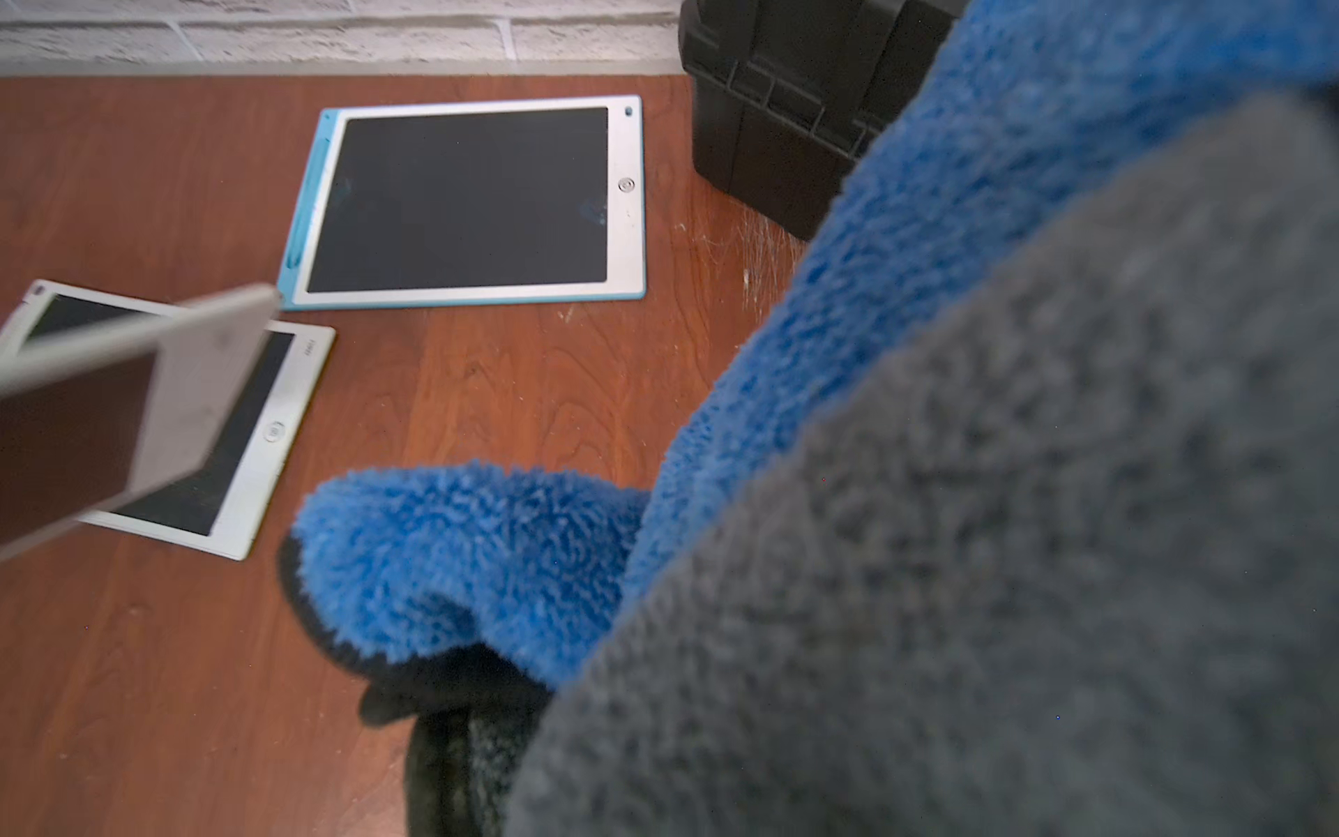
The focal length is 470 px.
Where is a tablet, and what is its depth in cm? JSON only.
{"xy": [476, 201], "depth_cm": 37.5}
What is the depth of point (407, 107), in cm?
41.0
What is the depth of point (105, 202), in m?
0.380
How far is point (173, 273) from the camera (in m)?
0.358
